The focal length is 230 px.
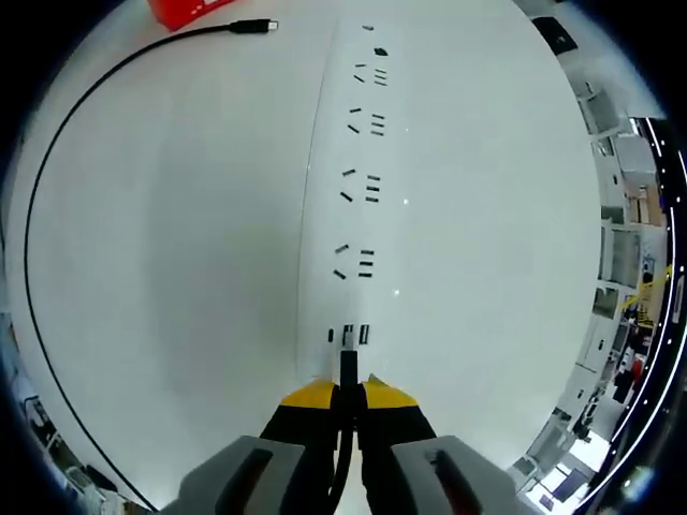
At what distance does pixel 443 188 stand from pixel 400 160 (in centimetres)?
3.4

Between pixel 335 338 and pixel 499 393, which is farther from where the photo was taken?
pixel 499 393

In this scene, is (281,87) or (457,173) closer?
(281,87)

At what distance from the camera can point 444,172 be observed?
0.419 ft

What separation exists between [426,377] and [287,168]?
0.166 meters

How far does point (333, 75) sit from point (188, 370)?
0.671 ft

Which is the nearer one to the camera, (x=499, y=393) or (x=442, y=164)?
(x=442, y=164)

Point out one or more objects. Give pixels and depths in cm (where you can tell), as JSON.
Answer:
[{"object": "power strip", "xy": [322, 182], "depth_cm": 11.1}, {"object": "black cable", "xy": [30, 215]}, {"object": "black USB connector", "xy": [349, 367], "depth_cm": 10.6}, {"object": "USB ports", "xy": [349, 335], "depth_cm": 12.8}]

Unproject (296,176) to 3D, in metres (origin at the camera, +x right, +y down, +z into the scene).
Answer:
(-0.025, -0.049, 0.108)

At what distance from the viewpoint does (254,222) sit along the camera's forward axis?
0.107 metres

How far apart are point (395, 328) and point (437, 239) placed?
0.061m

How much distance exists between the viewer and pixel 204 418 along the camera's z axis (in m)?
0.114

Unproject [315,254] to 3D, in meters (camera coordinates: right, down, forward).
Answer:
(-0.016, -0.008, 0.116)

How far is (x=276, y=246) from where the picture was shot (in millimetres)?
111

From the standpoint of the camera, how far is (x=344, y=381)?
0.101 m

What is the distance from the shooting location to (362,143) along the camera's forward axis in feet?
0.370

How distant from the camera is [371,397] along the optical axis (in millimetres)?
79

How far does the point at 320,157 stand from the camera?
109 millimetres
